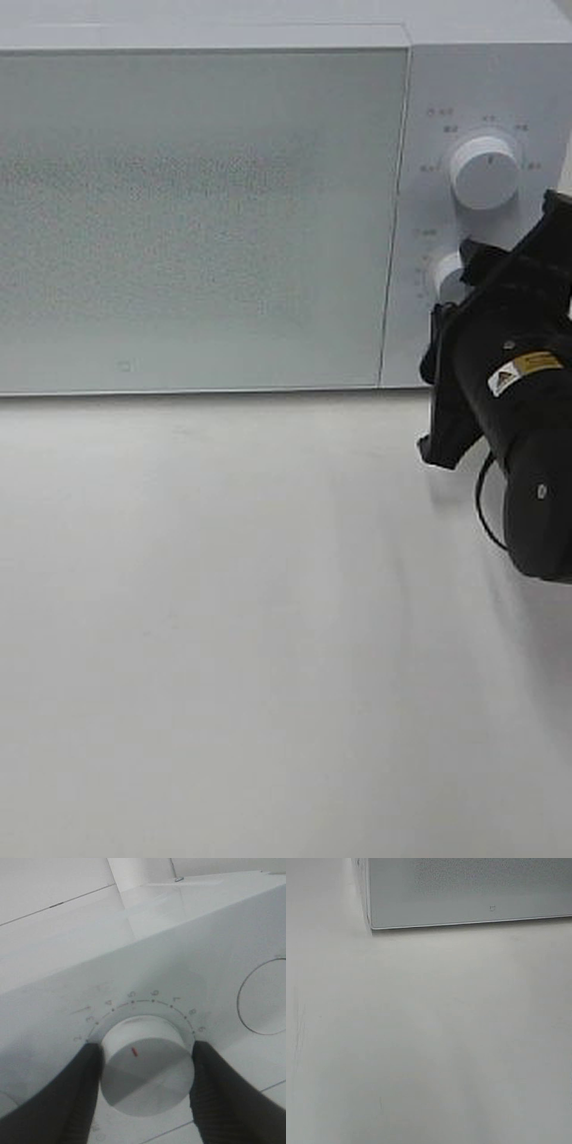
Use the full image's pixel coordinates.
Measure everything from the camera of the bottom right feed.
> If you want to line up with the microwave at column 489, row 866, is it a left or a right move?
right
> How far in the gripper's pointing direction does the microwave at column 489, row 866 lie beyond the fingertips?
40.9 centimetres
